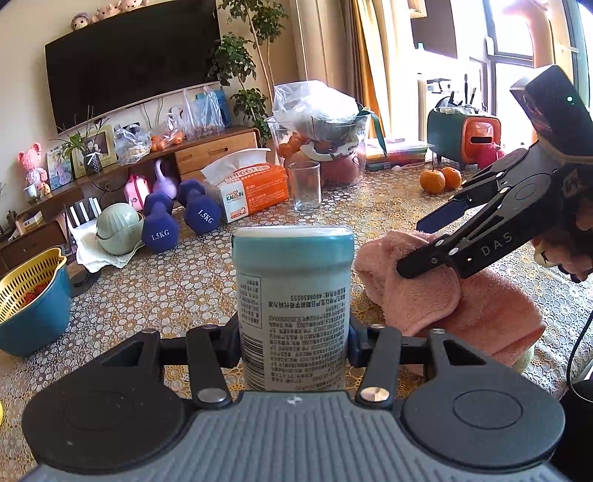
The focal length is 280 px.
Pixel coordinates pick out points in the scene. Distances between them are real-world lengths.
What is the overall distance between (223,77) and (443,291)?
1.759 meters

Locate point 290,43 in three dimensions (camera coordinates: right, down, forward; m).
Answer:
(-0.018, -1.358, 1.498)

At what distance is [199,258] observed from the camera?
388 mm

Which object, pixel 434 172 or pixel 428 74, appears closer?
pixel 434 172

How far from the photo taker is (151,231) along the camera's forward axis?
391 millimetres

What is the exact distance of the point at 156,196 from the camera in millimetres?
495

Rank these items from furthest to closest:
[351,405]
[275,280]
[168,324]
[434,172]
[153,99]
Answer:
[153,99] → [434,172] → [168,324] → [275,280] → [351,405]

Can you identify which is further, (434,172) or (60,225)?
(60,225)

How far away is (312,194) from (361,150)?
185 millimetres

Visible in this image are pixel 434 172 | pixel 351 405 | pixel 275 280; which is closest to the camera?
pixel 351 405

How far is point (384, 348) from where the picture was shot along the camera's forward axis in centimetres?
8.1

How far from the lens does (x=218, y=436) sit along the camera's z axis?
4.7 centimetres

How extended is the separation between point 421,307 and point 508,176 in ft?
0.393

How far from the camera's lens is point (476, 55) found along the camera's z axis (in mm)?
1731

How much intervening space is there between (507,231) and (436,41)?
2.476 meters

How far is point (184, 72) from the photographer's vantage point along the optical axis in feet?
4.621

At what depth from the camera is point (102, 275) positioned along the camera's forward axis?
1.239 feet

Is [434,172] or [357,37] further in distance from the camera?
[357,37]

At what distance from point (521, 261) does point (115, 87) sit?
2.002 metres

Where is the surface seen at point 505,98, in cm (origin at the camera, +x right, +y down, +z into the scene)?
(220.8, -154.3, 192.9)

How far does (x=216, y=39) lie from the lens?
1359mm

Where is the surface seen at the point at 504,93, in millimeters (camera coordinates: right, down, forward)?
(2195, -1589, 1907)

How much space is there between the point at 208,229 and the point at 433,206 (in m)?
0.391
